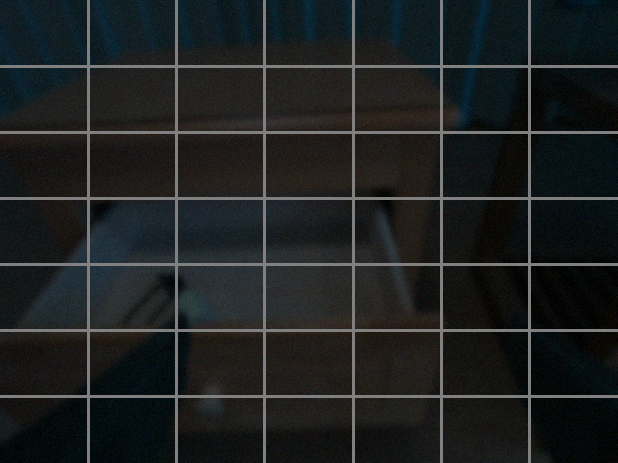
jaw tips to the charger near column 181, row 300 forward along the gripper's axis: 9.4 in.
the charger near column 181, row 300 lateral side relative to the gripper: Left.
